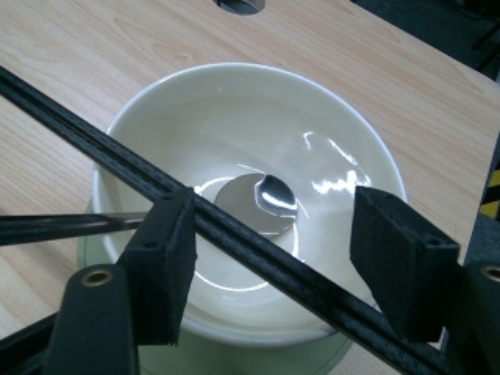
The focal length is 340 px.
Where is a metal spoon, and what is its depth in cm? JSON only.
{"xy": [255, 197], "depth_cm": 17.4}
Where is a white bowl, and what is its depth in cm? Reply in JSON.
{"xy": [227, 121], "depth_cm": 17.3}
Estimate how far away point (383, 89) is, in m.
0.279
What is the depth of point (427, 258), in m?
0.067
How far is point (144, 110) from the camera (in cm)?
14.0
